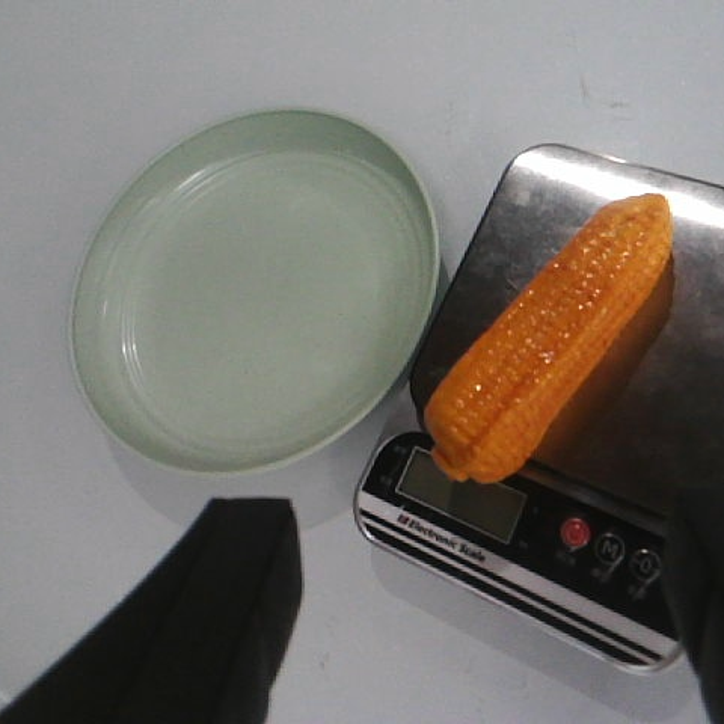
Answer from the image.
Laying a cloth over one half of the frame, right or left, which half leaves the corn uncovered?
left
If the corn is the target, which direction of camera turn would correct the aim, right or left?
right
